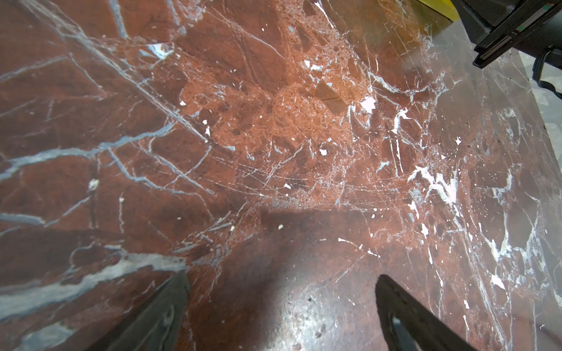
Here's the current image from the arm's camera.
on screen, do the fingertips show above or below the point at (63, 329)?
In the photo, the fingertips are above the point at (63, 329).
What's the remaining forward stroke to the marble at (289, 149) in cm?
7.2 cm forward.
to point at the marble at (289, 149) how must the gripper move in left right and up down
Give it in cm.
Adjust 0.8 cm right and 3.9 cm up.
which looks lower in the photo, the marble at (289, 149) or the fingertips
In the photo, the fingertips appear lower than the marble at (289, 149).
